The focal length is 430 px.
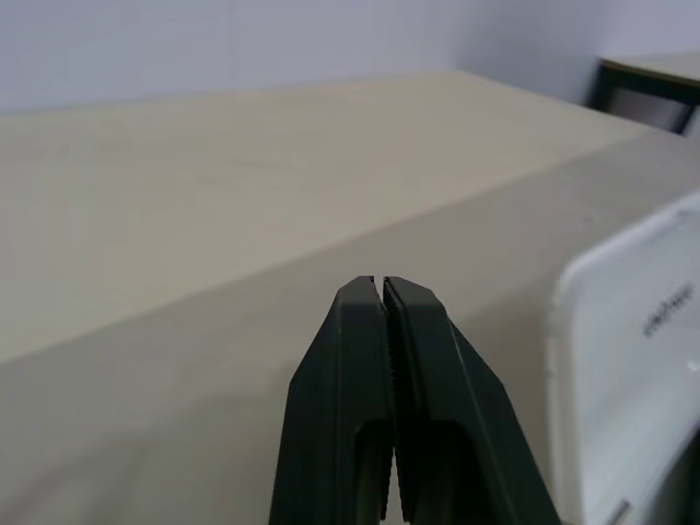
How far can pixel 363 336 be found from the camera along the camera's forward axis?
0.233 ft

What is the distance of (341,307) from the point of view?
0.255 feet

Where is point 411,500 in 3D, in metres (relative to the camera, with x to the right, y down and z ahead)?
(0.010, 0.038, 0.068)

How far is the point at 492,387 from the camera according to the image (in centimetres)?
6.7

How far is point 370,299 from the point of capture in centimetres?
8.1

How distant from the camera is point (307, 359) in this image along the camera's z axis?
0.234ft

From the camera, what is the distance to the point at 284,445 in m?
0.060

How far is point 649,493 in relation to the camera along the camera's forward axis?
15.4 centimetres

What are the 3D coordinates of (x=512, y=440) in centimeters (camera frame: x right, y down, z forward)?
(2.3, 2.5, 6.0)

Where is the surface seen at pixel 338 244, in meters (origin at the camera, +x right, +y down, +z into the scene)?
(-0.007, -0.013, 0.287)

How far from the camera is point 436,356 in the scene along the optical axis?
0.221 feet

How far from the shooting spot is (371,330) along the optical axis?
72 mm
